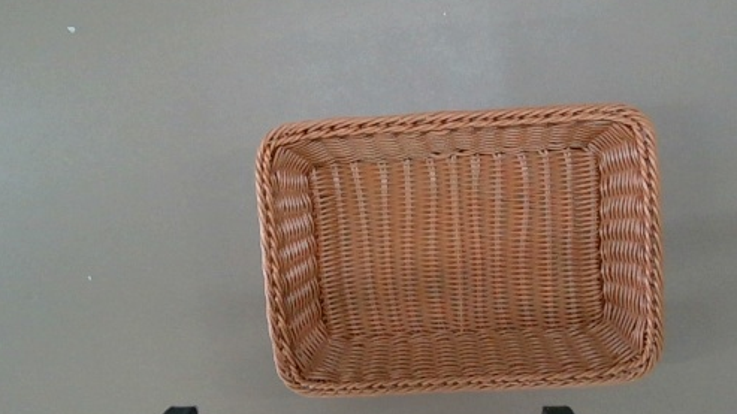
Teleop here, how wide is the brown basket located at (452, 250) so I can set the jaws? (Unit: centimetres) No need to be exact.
24 centimetres
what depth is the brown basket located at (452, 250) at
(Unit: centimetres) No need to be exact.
55 centimetres
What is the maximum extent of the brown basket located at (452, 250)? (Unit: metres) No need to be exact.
0.33 metres
